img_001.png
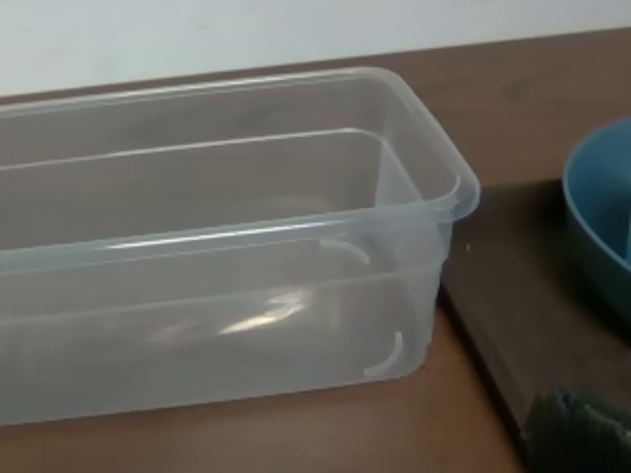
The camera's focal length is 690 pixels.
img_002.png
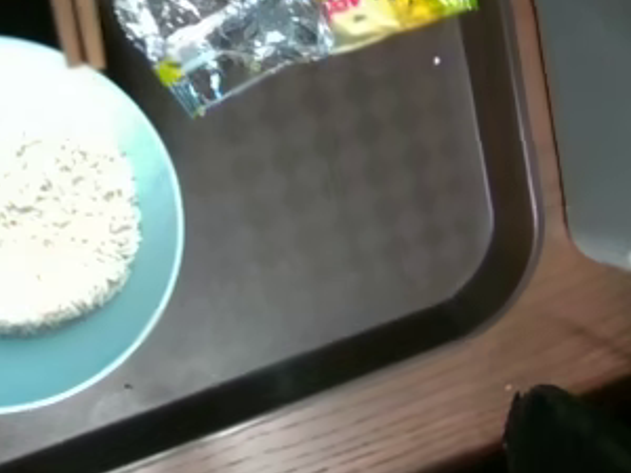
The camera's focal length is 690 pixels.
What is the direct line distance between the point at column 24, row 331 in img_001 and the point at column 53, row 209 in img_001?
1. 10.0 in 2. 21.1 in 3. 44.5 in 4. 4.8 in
4

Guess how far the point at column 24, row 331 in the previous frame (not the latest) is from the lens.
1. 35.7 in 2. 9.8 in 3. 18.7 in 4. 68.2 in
2

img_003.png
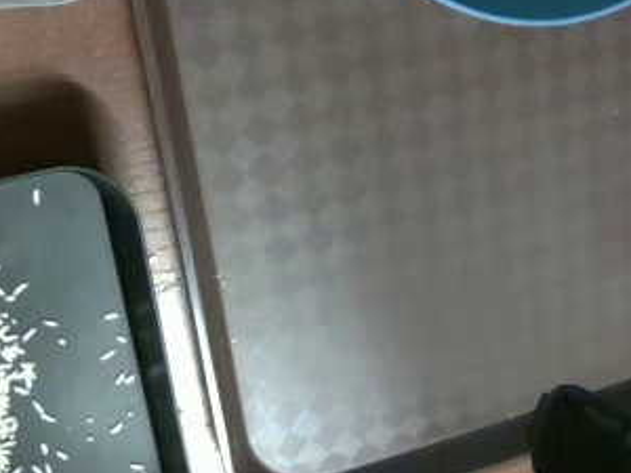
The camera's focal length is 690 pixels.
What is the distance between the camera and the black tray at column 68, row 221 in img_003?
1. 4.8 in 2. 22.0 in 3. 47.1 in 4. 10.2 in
4

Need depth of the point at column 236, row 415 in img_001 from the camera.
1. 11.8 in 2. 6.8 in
1

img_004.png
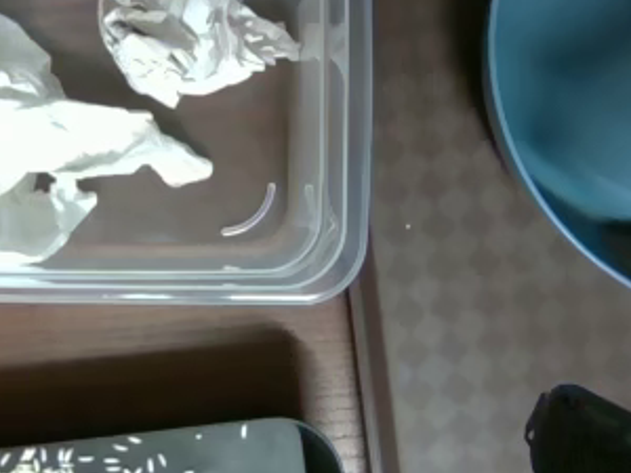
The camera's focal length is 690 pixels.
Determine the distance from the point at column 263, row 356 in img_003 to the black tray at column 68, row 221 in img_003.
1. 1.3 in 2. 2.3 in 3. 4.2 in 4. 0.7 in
3

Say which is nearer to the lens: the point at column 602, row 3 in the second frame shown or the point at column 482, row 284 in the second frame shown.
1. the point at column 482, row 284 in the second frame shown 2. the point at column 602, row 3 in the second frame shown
2

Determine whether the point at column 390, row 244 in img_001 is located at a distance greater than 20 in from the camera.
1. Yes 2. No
2

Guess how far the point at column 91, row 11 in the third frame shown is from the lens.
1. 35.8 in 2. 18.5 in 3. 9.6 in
3

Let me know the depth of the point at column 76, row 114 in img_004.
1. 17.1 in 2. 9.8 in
2

